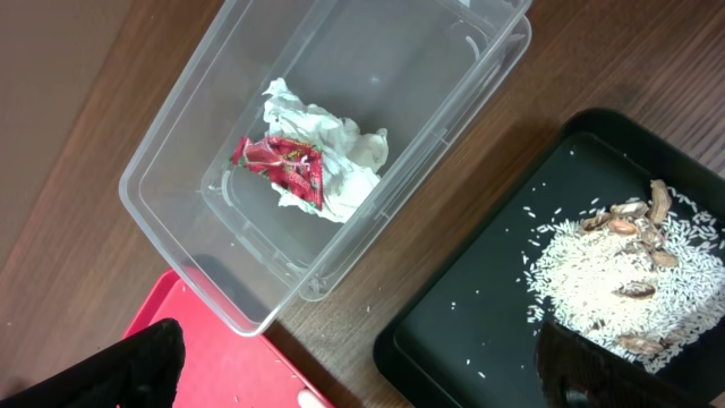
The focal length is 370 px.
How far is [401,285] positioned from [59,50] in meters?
0.536

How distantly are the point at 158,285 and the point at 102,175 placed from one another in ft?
0.554

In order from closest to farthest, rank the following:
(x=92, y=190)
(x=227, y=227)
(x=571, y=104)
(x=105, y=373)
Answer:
(x=105, y=373) < (x=571, y=104) < (x=227, y=227) < (x=92, y=190)

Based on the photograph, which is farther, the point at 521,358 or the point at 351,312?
the point at 351,312

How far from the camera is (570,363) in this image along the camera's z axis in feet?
0.263

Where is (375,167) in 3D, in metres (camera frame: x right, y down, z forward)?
(0.014, -0.031, 0.318)

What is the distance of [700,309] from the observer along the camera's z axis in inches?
10.54

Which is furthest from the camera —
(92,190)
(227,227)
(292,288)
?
(92,190)

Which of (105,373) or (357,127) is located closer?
(105,373)

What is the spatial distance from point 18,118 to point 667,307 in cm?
77.6

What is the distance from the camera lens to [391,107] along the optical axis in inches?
13.34

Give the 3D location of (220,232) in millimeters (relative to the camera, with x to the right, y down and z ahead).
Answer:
(-143, 31, 379)

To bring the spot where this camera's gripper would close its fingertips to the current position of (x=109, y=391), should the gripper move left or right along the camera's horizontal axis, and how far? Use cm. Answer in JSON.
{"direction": "left", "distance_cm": 4.7}

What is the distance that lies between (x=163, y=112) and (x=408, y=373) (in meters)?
0.308

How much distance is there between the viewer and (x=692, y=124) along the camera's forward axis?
0.269 meters

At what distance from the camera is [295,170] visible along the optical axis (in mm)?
329

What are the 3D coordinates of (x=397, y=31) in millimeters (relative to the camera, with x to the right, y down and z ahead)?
(35, -158, 336)

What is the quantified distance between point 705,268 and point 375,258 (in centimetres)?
25.2

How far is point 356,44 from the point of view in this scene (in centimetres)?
34.9

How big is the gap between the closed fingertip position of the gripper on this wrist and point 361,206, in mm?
162

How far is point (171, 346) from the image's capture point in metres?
0.089

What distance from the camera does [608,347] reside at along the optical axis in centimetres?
28.6

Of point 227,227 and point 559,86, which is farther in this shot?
point 227,227

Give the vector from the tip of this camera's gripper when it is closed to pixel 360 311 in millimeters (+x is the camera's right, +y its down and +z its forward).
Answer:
(2, 69, 260)

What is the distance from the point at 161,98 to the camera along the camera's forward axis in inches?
16.92

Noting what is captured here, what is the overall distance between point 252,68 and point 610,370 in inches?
14.12

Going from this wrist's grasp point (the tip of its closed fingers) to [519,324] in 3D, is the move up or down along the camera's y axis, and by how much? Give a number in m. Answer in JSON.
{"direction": "down", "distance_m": 0.068}
